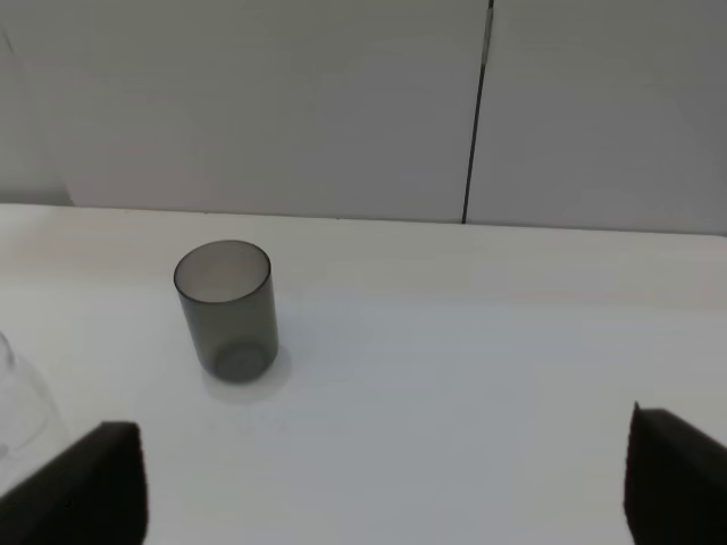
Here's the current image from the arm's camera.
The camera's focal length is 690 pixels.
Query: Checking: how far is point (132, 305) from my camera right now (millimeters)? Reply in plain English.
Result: Point (132, 305) is at a depth of 573 millimeters.
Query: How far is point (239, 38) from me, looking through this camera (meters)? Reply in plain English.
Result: From the lens, point (239, 38) is about 0.545 meters away.
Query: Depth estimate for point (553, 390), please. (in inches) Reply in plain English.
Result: The camera is separated from point (553, 390) by 20.5 inches.
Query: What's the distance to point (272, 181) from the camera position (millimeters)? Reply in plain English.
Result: Seen from the camera, point (272, 181) lies at a depth of 643 millimeters.
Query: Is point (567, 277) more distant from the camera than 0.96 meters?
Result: no
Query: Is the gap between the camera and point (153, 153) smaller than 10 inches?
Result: no
